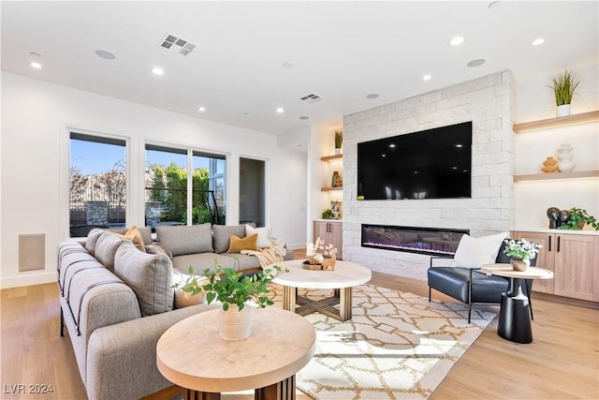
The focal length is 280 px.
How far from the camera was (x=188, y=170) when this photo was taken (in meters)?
5.78

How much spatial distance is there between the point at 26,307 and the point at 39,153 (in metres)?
2.28

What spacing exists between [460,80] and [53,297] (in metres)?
6.23

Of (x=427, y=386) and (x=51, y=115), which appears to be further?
(x=51, y=115)

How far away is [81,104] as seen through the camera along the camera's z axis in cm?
444

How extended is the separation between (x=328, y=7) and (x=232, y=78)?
1.90m

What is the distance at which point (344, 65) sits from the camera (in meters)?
3.59

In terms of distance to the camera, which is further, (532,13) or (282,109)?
(282,109)

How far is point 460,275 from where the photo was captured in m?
2.90

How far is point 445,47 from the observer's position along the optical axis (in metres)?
3.15

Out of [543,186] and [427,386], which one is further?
[543,186]

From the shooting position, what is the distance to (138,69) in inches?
146

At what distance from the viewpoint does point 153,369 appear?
1.36m

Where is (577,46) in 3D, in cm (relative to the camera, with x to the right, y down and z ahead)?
(318, -175, 314)

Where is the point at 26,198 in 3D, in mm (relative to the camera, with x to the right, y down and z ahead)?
(-3971, -27, 4004)

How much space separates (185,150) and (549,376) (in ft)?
19.9

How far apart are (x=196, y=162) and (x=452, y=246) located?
5.13 meters

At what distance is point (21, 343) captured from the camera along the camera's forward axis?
2.32m

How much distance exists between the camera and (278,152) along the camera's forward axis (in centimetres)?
721

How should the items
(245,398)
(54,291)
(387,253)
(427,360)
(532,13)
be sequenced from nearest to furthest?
(245,398), (427,360), (532,13), (54,291), (387,253)

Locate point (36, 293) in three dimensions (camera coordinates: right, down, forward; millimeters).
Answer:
(-3463, 1235, 3629)

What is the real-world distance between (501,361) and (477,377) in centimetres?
37

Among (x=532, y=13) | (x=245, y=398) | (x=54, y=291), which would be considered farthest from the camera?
(x=54, y=291)
